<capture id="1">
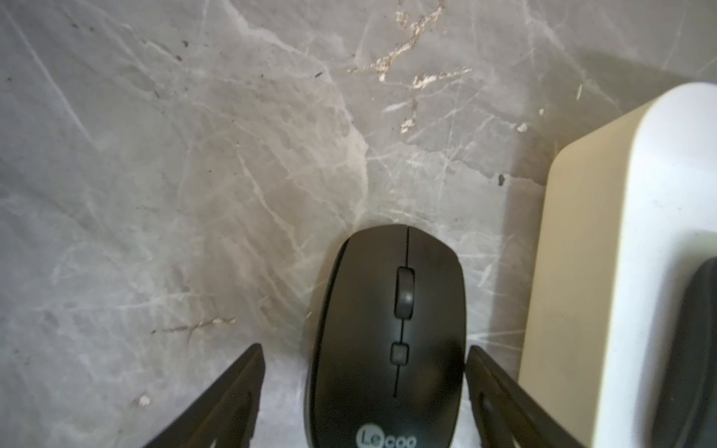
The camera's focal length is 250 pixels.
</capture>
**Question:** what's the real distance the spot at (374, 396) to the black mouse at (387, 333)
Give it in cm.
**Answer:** About 2cm.

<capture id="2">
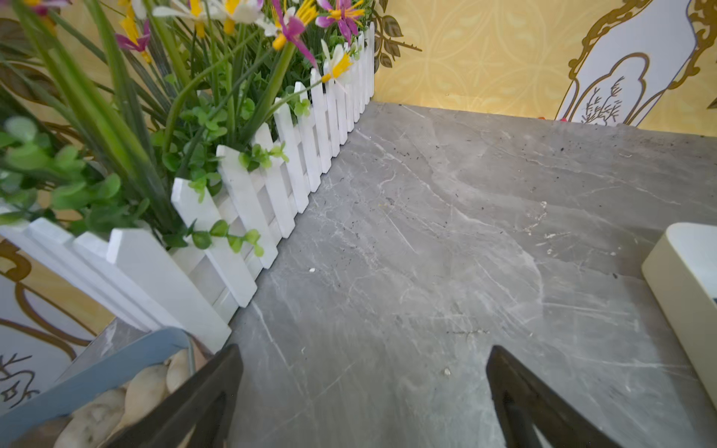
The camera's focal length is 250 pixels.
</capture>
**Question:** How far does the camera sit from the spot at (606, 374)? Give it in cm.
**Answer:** The spot at (606, 374) sits about 17cm away.

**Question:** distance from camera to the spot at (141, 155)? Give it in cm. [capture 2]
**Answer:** The camera is 10cm from the spot at (141, 155).

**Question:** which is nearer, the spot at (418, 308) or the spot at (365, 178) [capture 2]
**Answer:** the spot at (418, 308)

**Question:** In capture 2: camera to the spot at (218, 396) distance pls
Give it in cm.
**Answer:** Looks like 8cm.

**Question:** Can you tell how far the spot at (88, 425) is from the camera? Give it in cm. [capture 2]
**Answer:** Estimated at 15cm.

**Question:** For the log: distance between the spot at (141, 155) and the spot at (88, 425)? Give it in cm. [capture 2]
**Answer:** Roughly 16cm.

